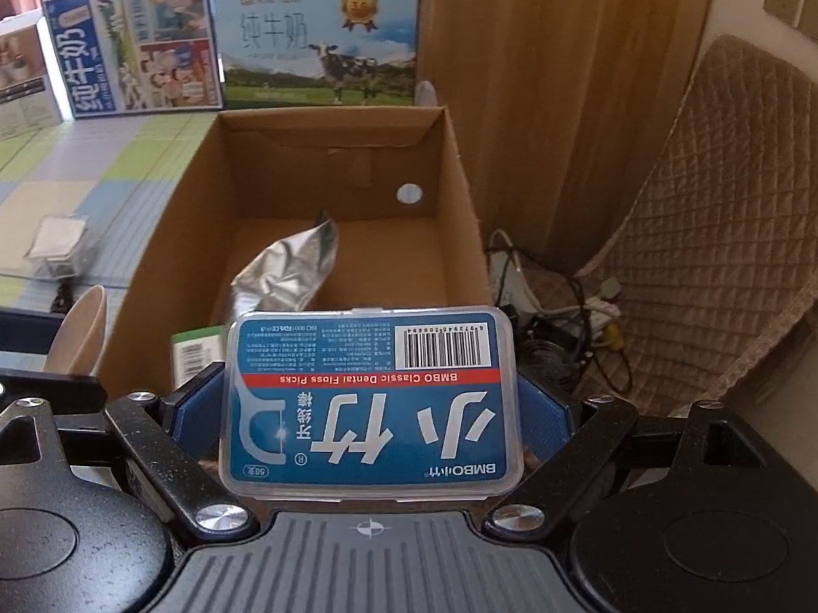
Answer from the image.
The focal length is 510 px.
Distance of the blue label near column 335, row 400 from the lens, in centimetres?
11.7 cm
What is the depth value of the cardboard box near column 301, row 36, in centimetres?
59.8 cm
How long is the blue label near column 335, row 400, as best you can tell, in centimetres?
6.6 cm
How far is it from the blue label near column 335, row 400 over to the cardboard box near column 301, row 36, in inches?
22.6 in
